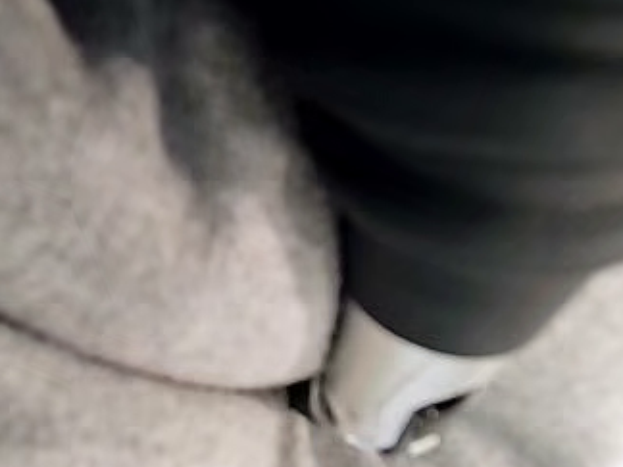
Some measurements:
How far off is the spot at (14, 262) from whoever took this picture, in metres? Around 0.054 metres.
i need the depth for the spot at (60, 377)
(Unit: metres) Around 0.058 metres.
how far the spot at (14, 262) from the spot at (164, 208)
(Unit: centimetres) Around 1.7 centimetres.
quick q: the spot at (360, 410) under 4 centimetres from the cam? No.
